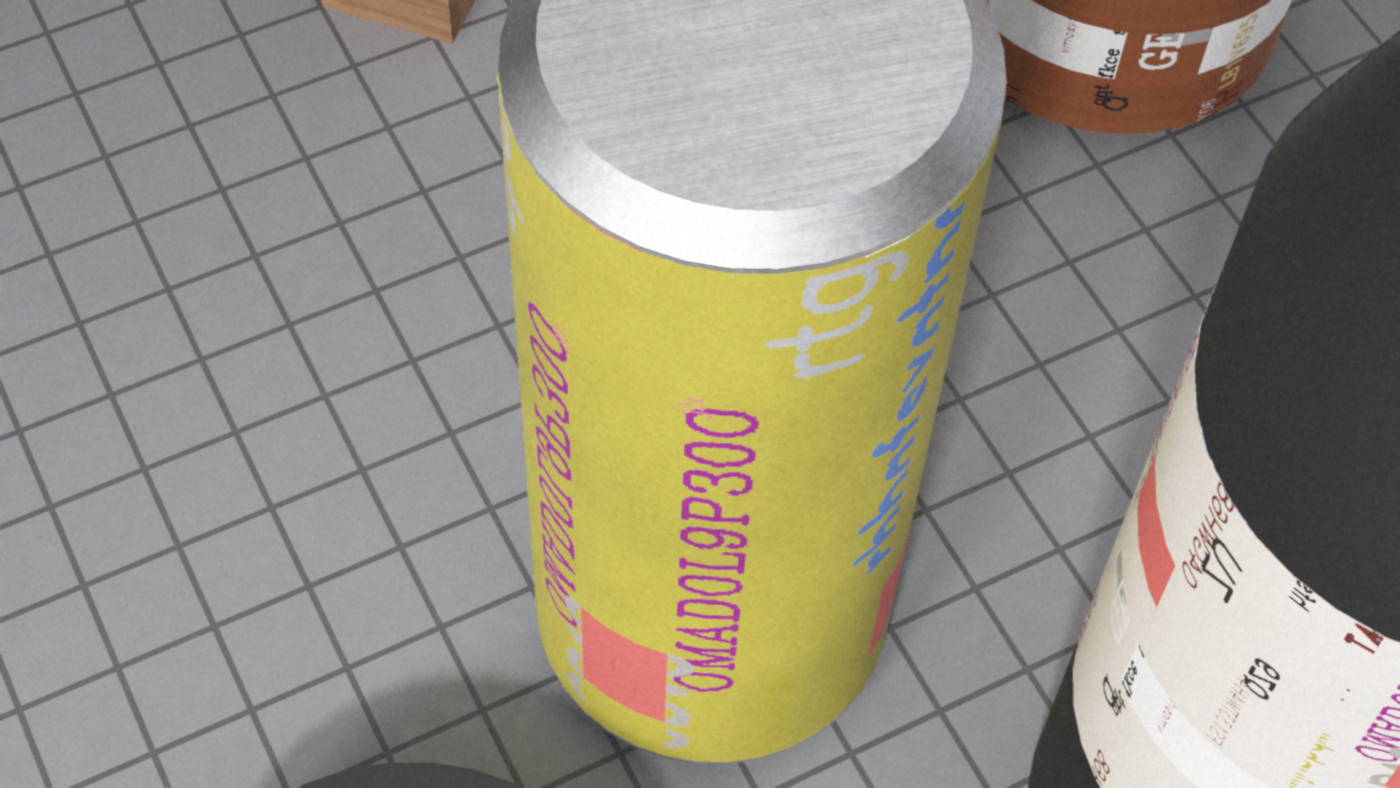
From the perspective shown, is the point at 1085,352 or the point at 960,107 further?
the point at 1085,352

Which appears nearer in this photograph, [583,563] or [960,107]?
[960,107]

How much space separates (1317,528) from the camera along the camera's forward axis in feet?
0.716

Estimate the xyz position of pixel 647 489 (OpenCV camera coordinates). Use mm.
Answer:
(-6, 11, 267)

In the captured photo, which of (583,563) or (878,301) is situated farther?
(583,563)

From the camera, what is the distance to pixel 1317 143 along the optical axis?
0.212m

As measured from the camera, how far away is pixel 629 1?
0.238 m

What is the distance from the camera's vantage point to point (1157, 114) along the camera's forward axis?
15.33 inches

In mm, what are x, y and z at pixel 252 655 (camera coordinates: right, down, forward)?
(-67, 39, 344)

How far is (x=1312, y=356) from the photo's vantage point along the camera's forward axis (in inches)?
8.19

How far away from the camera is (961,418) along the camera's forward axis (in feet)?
1.212

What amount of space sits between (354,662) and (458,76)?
0.113 m

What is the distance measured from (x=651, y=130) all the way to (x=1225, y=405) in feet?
0.207

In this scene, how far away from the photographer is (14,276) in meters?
0.379

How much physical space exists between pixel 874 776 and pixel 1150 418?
3.07 inches

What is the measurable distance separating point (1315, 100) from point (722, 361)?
0.065m

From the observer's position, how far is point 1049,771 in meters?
0.318
